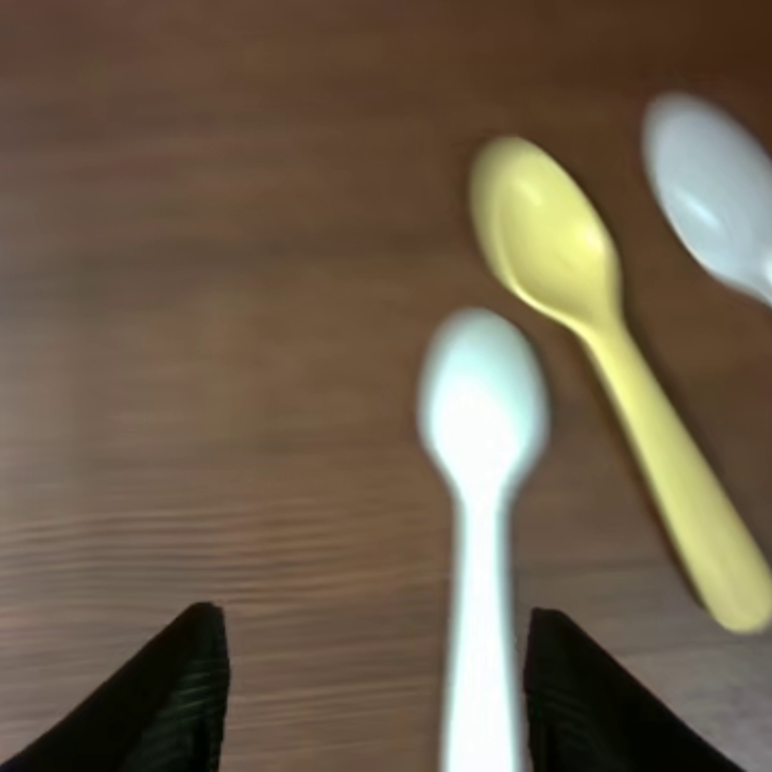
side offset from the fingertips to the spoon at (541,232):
right: 0.05 m
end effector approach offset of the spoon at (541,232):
0.14 m
